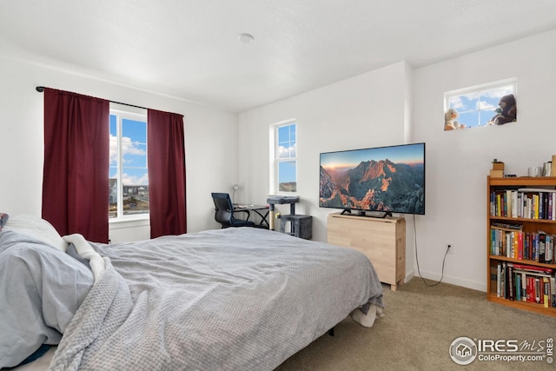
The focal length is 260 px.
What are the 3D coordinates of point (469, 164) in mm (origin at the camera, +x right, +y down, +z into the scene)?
(2091, -228, 2828)

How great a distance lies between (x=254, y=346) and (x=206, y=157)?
12.9 ft

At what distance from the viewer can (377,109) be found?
327cm

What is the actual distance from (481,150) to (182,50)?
336 centimetres

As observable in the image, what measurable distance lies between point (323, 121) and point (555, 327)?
10.3 ft

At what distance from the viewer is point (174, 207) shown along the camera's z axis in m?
4.11

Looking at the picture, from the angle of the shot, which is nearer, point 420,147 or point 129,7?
point 129,7

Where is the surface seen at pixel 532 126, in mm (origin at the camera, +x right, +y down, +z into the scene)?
(2450, -569, 2498)

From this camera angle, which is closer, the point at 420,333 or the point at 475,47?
the point at 420,333

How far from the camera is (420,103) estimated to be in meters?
3.17

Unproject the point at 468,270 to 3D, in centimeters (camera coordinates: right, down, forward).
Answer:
(211, 94, 287)

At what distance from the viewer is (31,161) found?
10.0 feet

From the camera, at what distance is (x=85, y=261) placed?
1.45m

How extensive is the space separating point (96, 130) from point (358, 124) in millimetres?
3482

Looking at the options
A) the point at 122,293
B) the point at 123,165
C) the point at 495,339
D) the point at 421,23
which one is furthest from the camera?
the point at 123,165

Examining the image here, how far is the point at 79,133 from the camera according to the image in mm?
3295

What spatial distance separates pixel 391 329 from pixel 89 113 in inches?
164

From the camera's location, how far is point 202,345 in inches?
39.0

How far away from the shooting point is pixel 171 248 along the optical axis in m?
2.11

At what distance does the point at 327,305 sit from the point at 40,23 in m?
3.30

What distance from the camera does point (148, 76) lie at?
3.41 m

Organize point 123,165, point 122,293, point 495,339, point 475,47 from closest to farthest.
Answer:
1. point 122,293
2. point 495,339
3. point 475,47
4. point 123,165

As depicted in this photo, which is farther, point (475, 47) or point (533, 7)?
point (475, 47)
